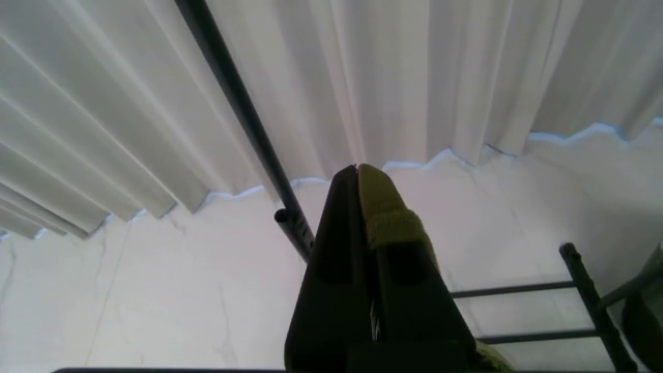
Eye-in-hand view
Prompt: Compare the depth of pixel (x=132, y=352) and pixel (x=610, y=320). Which is farther? Format: JSON
Response: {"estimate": "pixel (x=132, y=352)"}

Prompt: How far is pixel (x=610, y=320) to pixel (x=408, y=60) (cm)? Format: JSON
Response: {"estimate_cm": 95.4}

Prompt: What depth would a depth sensor at the camera report for pixel (x=613, y=300) (cm)? Format: JSON
Response: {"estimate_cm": 88.9}

Prompt: Is it pixel (x=408, y=60) or pixel (x=248, y=181) that's closer to the camera? Format: JSON
Response: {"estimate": "pixel (x=408, y=60)"}

Prompt: Along the viewing direction, how far away is pixel (x=68, y=137) (cm)? Format: JSON
Response: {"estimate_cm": 107.9}

Prompt: How far is pixel (x=474, y=133) located from pixel (x=132, y=352) (cm)? Format: JSON
Response: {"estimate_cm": 147.0}

Prompt: how about pixel (x=474, y=133), is it farther than 200 cm from the camera
Format: JSON
Response: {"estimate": false}

